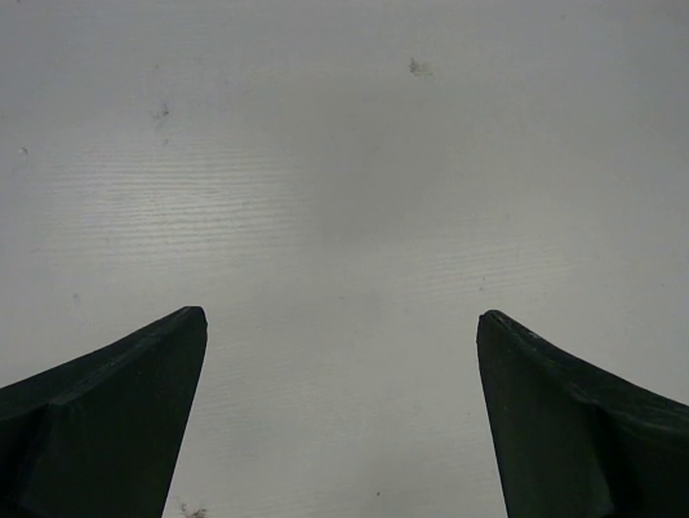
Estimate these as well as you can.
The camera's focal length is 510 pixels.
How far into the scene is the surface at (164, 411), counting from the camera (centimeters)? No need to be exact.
12 centimeters.

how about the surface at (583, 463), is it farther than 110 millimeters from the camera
No.

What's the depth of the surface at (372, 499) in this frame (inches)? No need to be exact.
13 inches.

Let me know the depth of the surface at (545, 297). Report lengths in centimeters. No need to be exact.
38 centimeters.

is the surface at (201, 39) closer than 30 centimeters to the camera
No.

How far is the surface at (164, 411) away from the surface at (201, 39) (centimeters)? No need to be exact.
32 centimeters.

